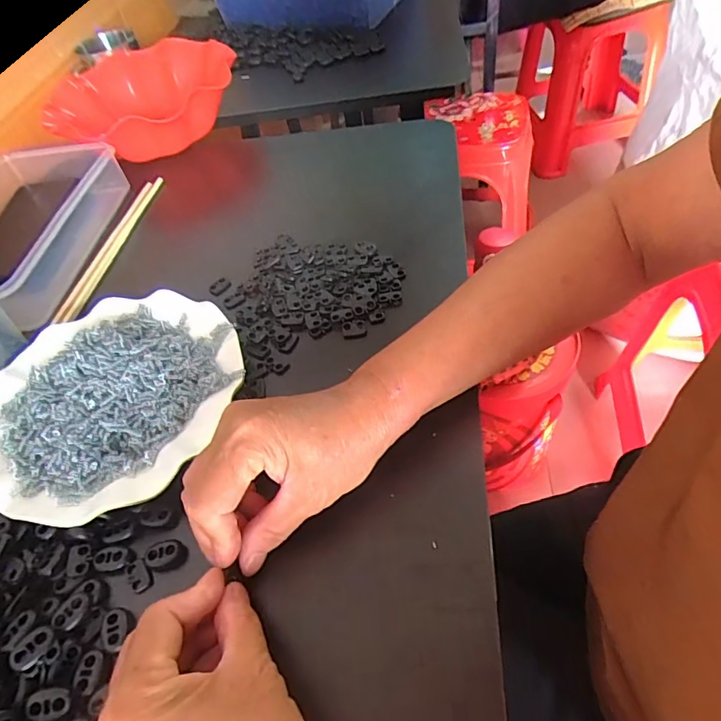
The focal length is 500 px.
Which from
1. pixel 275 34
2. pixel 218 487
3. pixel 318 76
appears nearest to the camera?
pixel 218 487

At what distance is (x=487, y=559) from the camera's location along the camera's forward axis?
0.860ft

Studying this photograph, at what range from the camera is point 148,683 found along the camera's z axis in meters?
0.189

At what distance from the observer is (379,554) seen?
273 mm

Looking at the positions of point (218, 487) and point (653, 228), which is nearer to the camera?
point (218, 487)

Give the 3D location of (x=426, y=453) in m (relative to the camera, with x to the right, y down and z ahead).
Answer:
(0.040, 0.057, 0.306)

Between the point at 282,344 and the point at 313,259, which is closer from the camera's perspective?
the point at 282,344

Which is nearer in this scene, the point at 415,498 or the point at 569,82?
the point at 415,498

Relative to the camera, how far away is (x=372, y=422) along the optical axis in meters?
0.270

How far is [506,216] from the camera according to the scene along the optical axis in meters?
1.214

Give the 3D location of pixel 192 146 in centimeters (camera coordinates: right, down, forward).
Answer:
(-20.9, -26.6, 62.5)

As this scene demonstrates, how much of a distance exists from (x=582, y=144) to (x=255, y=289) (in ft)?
5.126

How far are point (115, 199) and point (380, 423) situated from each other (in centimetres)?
49.2

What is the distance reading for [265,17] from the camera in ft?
2.766

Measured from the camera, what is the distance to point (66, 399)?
34.7 cm

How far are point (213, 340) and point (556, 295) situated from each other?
0.238m

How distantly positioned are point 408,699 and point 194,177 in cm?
57.6

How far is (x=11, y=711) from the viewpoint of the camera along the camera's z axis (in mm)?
234

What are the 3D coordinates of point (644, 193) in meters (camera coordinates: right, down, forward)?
(0.169, -0.100, 0.299)

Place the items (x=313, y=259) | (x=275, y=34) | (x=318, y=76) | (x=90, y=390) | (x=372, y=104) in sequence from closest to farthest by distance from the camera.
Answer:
(x=90, y=390), (x=313, y=259), (x=372, y=104), (x=318, y=76), (x=275, y=34)

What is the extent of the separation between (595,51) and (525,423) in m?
1.319

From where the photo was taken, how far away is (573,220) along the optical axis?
0.318m

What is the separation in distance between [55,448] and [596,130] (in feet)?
5.795
